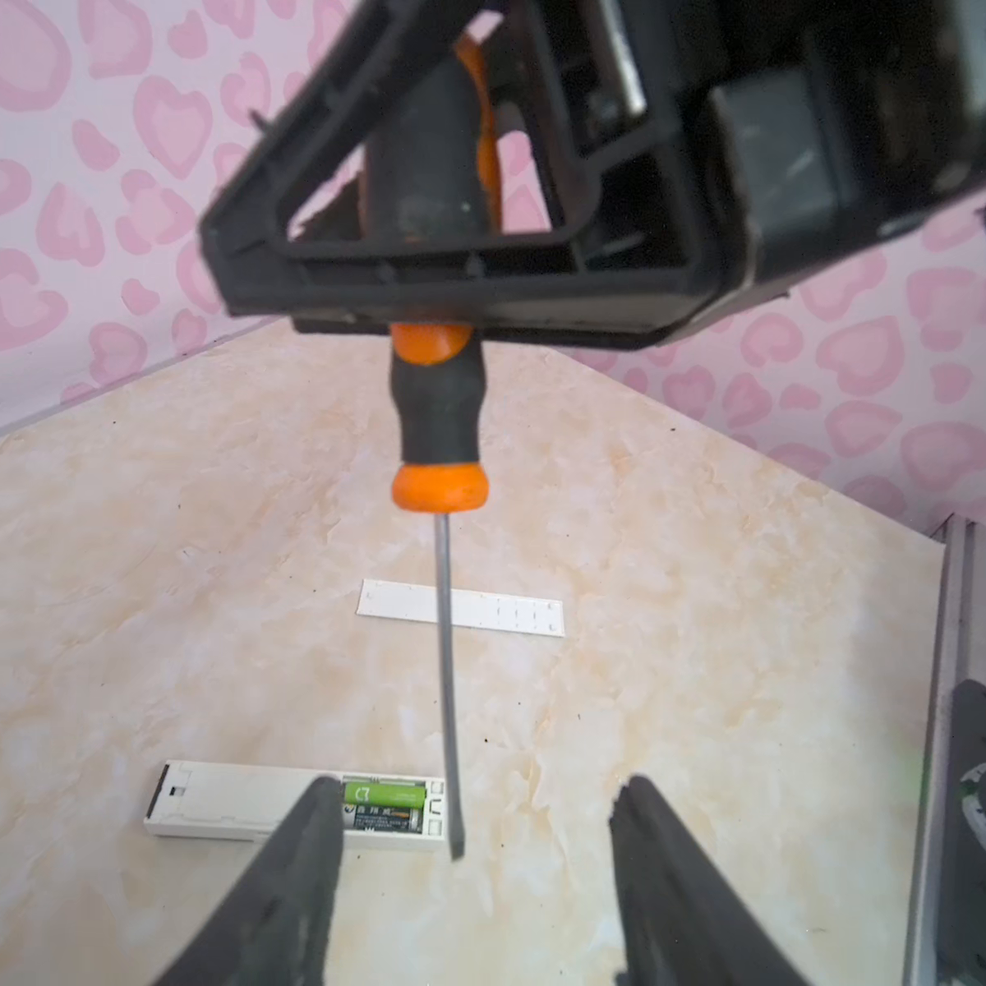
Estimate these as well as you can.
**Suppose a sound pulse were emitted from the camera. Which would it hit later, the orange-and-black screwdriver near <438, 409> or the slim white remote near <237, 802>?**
the slim white remote

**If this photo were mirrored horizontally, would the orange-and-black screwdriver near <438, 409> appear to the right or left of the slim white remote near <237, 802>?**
left

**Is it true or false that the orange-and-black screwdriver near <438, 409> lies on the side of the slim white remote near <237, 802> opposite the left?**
true

